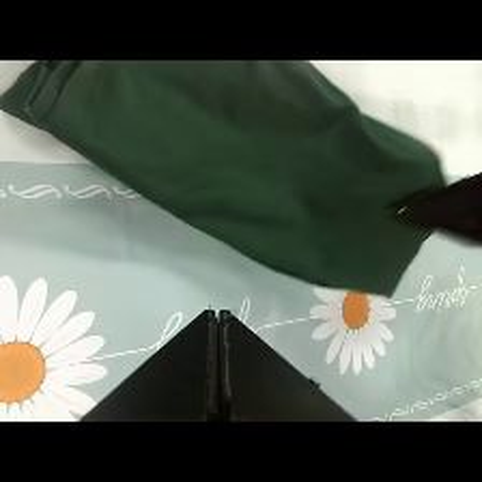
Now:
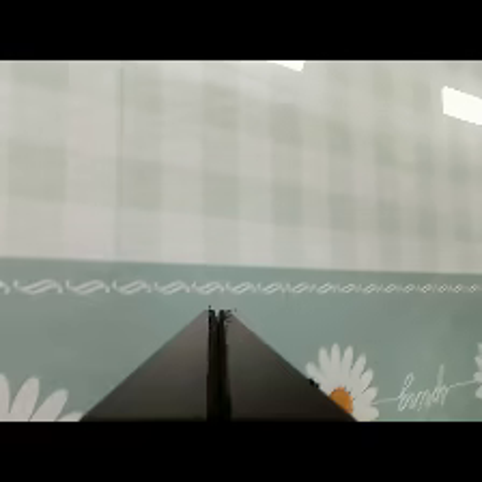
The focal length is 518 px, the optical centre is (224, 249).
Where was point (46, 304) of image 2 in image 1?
[46, 210]
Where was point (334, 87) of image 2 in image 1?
out of view
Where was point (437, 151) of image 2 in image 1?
out of view
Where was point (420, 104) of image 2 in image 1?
out of view
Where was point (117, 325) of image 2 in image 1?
[122, 230]
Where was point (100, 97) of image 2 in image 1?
out of view
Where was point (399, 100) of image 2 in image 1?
out of view
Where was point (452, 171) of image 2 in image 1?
out of view
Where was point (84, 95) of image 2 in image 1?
out of view
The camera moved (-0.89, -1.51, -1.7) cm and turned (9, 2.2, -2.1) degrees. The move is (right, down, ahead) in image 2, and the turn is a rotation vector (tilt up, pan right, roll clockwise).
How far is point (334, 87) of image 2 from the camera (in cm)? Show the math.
Same point in image 1: out of view, so can't triangulate
Estimated depth ≈ 55.8 cm
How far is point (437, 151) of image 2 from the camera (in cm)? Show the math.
Same point in image 1: out of view, so can't triangulate
Estimated depth ≈ 66.2 cm
